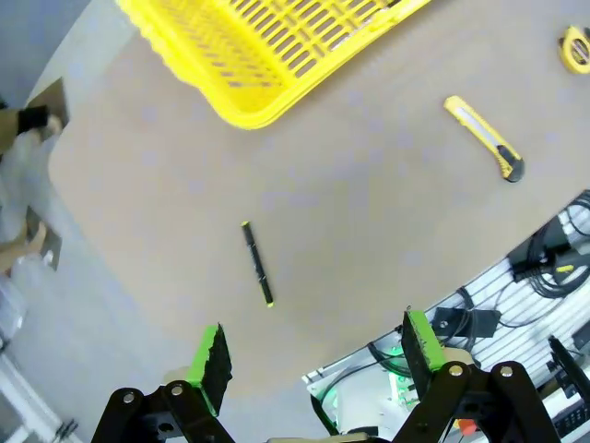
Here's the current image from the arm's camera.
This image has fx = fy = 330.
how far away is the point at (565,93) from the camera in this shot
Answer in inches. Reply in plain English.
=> It's about 12.8 inches away.
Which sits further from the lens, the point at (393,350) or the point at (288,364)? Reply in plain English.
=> The more distant is the point at (393,350).
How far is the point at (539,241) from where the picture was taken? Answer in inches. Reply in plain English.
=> Depth: 20.2 inches.
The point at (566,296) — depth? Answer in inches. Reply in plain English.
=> That's 21.6 inches.
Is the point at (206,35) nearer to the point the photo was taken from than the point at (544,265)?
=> yep
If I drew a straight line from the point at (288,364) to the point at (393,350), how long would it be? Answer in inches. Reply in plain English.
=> My estimate is 9.6 inches.
